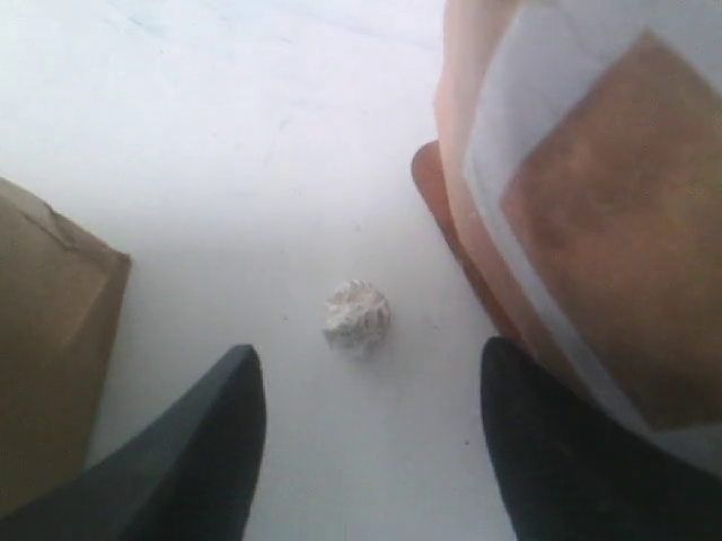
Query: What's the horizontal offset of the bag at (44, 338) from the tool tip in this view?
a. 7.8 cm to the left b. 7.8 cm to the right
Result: a. 7.8 cm to the left
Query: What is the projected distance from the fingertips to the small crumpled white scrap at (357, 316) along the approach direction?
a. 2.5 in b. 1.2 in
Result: b. 1.2 in
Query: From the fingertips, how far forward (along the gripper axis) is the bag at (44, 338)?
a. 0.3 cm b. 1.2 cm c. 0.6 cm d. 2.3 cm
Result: d. 2.3 cm
